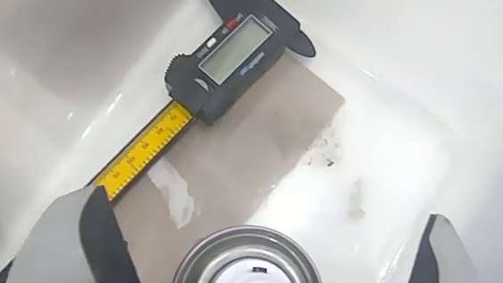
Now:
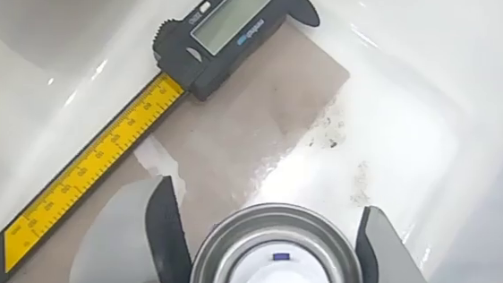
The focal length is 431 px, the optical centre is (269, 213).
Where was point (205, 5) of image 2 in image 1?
[211, 41]
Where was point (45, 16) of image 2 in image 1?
[69, 53]
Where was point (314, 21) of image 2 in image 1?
[311, 53]
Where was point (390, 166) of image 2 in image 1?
[385, 183]
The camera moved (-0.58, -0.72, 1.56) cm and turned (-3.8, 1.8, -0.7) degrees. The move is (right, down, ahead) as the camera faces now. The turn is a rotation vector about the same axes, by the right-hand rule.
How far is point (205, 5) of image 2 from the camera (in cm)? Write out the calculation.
Same point in image 1: (211, 41)
Lens distortion: small
Corrected for the turn = (211, 41) rotated by (3.8, -1.8, 0.7) degrees = (198, 5)
Shift in x = 198 − 205 = -7 px, too small to triangulate
Depth ≈ 19.1 cm
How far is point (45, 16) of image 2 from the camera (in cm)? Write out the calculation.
Same point in image 1: (69, 53)
Lens distortion: too large to triangulate
Depth ≈ 15.8 cm
